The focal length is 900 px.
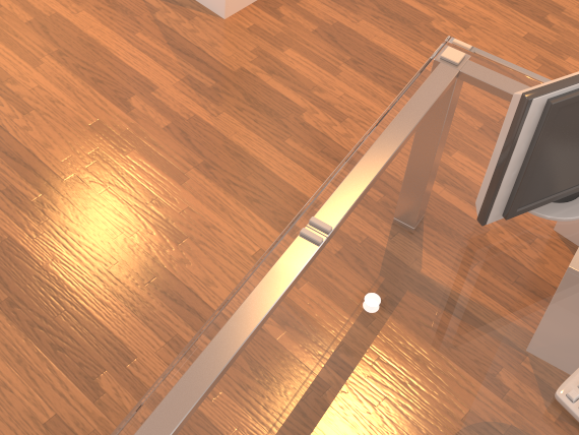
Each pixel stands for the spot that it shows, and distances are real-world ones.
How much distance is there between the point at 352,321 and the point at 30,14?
228 cm

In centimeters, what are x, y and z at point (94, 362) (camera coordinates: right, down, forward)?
(-55, 41, 257)

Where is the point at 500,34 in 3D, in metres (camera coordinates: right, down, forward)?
(0.86, -0.75, 3.66)

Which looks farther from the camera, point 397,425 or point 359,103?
point 359,103

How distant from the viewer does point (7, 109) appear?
3.17 meters

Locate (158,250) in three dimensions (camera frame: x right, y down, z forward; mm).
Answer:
(-409, 103, 2832)

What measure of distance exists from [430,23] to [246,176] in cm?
116

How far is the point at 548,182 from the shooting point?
193 cm

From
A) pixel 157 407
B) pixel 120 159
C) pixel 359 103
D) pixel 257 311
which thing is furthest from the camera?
pixel 359 103

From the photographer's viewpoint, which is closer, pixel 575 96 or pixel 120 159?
pixel 575 96

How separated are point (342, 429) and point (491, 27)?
7.99ft

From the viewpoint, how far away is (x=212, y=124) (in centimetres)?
320

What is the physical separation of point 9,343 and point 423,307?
130 centimetres

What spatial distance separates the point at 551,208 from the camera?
2047 millimetres

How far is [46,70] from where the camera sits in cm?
331

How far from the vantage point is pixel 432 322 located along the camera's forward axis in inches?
72.5

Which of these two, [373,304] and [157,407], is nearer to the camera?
[157,407]

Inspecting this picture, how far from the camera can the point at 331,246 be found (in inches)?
76.5

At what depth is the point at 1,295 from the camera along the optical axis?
2682mm

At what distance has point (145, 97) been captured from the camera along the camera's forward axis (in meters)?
3.26

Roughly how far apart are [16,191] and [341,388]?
1.61 meters

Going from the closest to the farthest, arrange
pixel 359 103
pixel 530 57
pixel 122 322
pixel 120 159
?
pixel 122 322
pixel 120 159
pixel 359 103
pixel 530 57

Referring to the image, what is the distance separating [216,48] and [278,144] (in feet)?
1.84
